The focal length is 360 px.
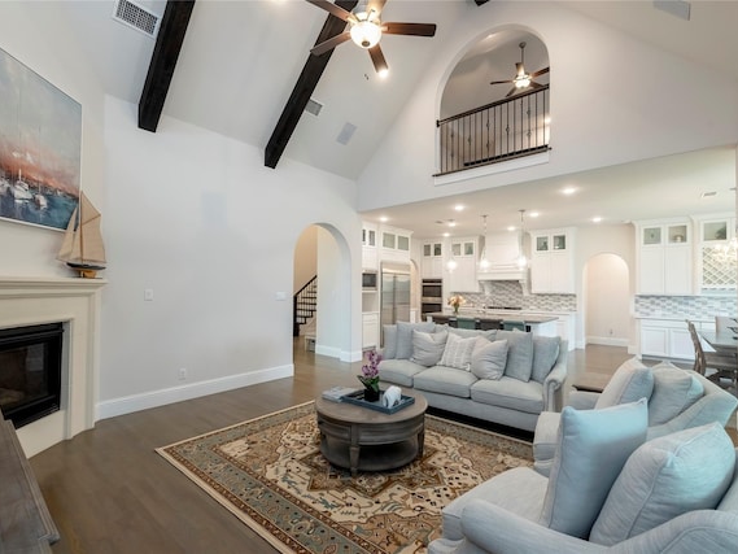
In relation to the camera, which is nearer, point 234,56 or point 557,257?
point 234,56

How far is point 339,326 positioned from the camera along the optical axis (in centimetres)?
703

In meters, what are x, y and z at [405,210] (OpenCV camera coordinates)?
(0.65, -1.22, 6.71)

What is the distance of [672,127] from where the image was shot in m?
3.88

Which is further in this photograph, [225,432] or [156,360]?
[156,360]

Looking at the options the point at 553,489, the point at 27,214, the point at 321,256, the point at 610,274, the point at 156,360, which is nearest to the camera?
the point at 553,489

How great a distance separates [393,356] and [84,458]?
326cm

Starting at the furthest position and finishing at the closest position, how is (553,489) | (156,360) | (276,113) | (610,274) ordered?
(610,274)
(276,113)
(156,360)
(553,489)

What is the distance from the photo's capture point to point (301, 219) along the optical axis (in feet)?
19.3

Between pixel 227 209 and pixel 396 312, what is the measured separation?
459 cm

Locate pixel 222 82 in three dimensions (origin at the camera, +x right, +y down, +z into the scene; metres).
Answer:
(-1.80, -2.38, 4.35)

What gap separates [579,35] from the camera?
449 centimetres

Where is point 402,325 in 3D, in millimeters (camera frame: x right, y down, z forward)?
(430, 629, 4786)

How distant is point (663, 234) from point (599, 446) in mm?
7913

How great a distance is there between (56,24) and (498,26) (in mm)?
5175

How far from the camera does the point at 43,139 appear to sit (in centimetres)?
299

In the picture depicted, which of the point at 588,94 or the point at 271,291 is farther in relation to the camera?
the point at 271,291

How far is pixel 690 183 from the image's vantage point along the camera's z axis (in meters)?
5.04

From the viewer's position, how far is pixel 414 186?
6.05 meters

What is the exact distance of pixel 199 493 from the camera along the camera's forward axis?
2.48m

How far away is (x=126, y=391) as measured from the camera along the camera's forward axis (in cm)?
390

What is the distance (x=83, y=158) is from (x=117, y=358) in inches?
82.5

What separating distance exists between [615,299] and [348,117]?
7930 mm
